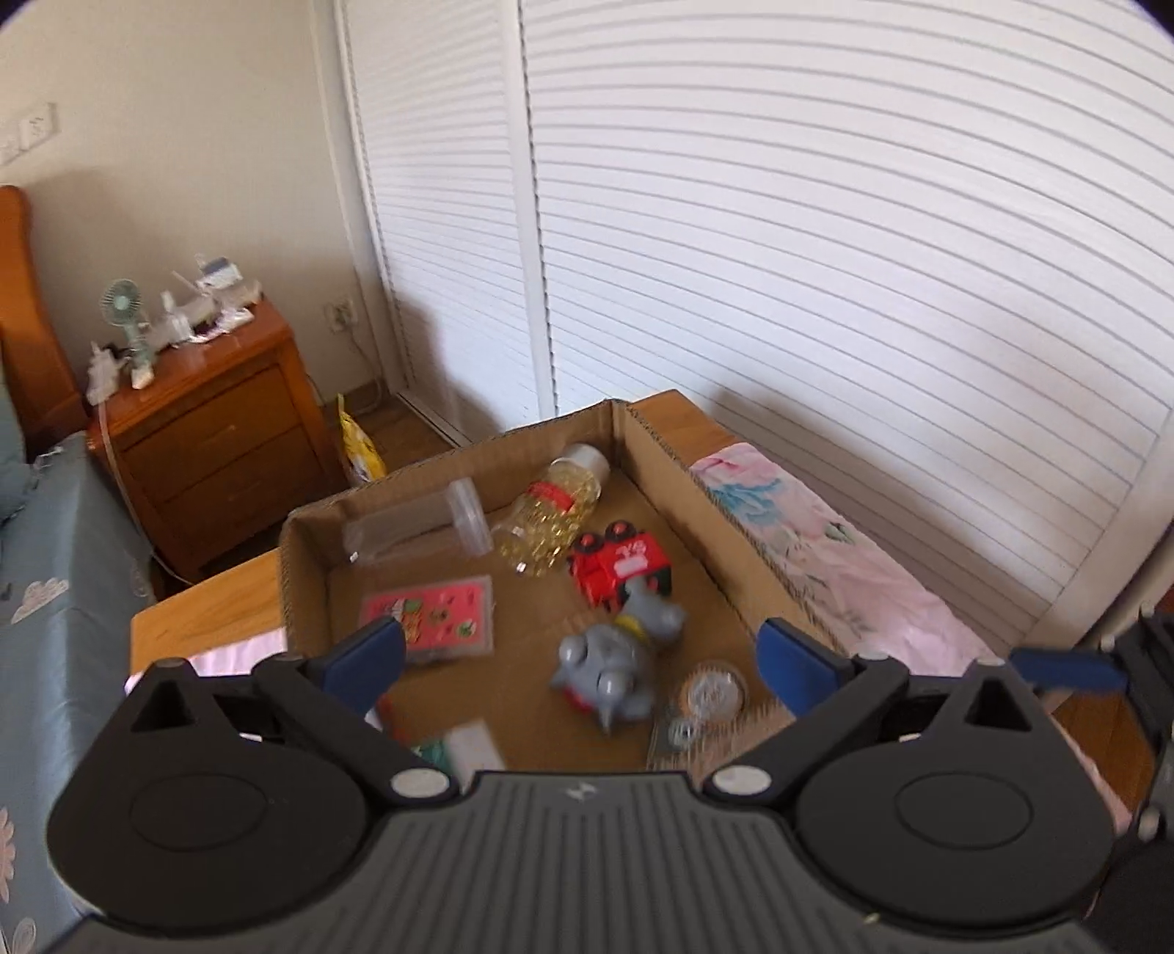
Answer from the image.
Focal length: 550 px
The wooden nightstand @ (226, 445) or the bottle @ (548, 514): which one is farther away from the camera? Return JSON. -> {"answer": "wooden nightstand"}
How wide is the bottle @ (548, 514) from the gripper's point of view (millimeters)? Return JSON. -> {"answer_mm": 42}
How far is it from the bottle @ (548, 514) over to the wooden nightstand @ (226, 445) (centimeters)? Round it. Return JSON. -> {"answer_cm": 91}
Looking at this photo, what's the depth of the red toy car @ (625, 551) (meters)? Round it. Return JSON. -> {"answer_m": 0.32}
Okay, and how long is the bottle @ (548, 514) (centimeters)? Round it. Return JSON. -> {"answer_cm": 10}
